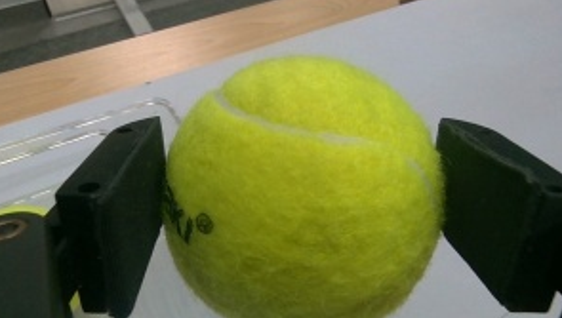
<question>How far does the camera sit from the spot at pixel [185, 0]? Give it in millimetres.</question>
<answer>1734mm.</answer>
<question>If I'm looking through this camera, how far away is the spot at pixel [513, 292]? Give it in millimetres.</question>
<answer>80mm.</answer>
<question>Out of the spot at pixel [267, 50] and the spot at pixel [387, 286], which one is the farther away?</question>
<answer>The spot at pixel [267, 50].</answer>
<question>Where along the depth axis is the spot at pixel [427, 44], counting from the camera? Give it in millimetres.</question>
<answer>425mm.</answer>
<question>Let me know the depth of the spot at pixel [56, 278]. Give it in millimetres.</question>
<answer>62mm.</answer>
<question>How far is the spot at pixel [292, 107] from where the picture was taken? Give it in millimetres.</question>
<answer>72mm.</answer>
